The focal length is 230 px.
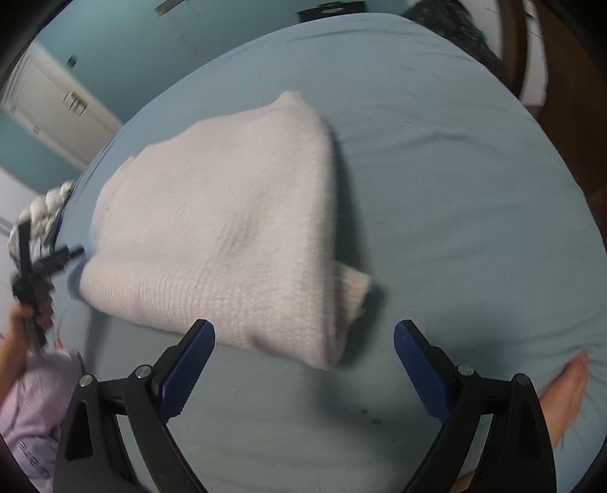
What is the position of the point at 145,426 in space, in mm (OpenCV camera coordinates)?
(-44, 46, 41)

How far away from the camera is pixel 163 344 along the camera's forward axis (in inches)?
9.25

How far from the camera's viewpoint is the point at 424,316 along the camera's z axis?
17.4 cm

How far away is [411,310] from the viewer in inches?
7.08

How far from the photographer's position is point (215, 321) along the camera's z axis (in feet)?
0.54

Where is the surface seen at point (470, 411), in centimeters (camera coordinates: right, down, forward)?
(5.2, 4.7, 4.7)

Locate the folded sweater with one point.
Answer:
(228, 228)

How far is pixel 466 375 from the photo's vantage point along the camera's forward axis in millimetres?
66

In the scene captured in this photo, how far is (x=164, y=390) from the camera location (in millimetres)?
63

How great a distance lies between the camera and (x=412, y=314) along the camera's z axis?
7.01 inches

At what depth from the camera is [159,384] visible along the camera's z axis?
0.06m
